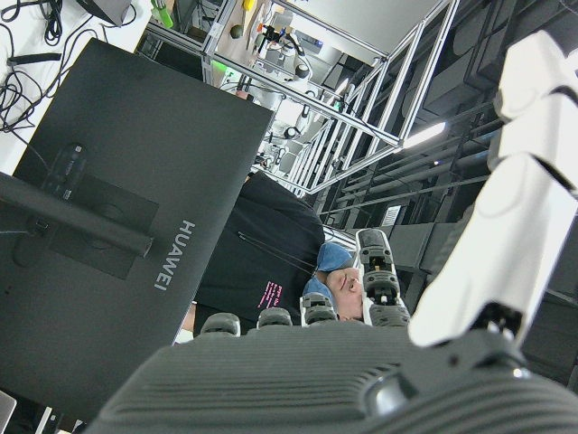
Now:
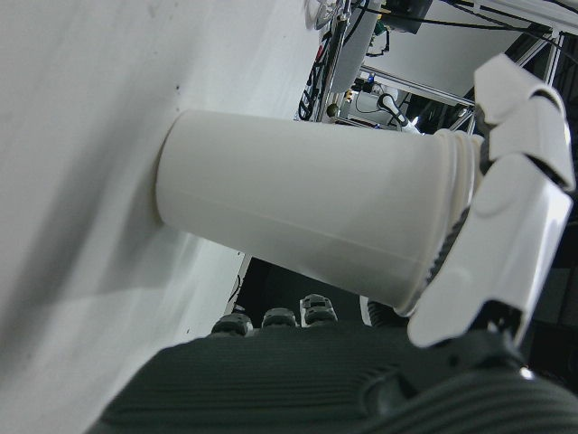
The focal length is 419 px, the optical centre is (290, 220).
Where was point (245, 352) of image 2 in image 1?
on the gripper
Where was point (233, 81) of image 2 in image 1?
out of view
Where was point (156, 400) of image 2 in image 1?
on the gripper
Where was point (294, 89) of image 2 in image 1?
out of view
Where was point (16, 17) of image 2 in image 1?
out of view
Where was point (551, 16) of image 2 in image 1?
out of view
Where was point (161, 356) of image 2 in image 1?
on the gripper
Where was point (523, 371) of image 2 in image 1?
on the gripper
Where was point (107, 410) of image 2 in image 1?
on the gripper
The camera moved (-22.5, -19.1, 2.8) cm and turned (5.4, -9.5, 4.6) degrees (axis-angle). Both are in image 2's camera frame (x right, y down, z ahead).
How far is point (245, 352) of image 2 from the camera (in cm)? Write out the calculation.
In image 1: it moves with the camera, so can't triangulate
Depth by eye ≈ 9.2 cm
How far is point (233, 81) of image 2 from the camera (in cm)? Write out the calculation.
In image 1: out of view, so can't triangulate
Depth by eye ≈ 23.4 cm
